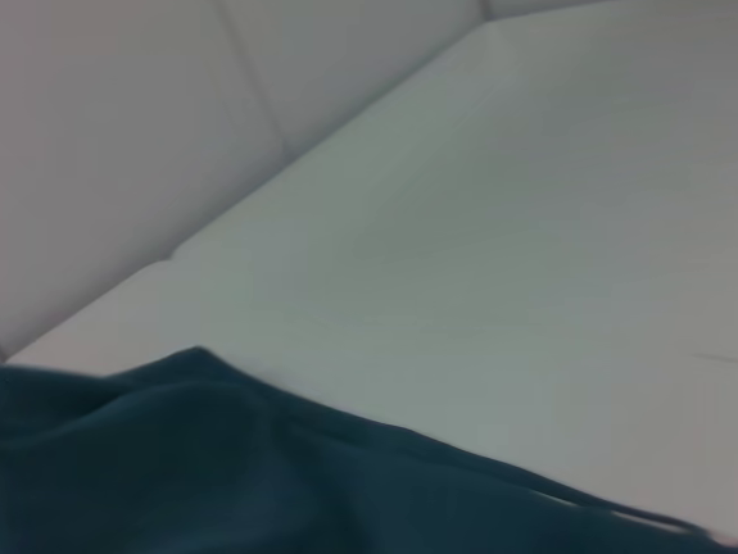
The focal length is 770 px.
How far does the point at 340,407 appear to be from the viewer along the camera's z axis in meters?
0.449

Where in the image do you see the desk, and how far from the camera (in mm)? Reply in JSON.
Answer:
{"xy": [532, 230], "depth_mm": 543}

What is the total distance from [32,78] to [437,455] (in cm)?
56.0

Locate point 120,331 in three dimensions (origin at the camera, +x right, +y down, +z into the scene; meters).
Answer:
(-0.213, 0.047, 0.670)

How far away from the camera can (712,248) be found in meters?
0.445

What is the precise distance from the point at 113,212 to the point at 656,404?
596mm

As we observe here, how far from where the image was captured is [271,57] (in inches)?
35.00

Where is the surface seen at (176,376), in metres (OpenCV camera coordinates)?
(-0.133, 0.069, 0.541)

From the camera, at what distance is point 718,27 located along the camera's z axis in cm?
73.3

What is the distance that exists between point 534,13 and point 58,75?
0.602 meters

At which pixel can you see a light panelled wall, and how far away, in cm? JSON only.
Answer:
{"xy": [108, 127], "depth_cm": 77.9}

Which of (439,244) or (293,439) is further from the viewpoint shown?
(439,244)

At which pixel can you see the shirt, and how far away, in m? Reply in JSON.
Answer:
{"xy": [146, 486], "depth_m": 0.421}

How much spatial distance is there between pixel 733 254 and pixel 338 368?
23.8cm

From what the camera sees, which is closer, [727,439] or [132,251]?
[727,439]

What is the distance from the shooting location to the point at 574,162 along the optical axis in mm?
610

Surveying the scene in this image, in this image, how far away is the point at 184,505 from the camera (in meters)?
0.403

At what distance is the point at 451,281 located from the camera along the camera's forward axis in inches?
20.72

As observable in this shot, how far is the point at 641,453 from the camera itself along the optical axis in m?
0.337

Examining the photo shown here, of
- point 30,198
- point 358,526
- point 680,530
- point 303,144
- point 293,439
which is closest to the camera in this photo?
point 680,530
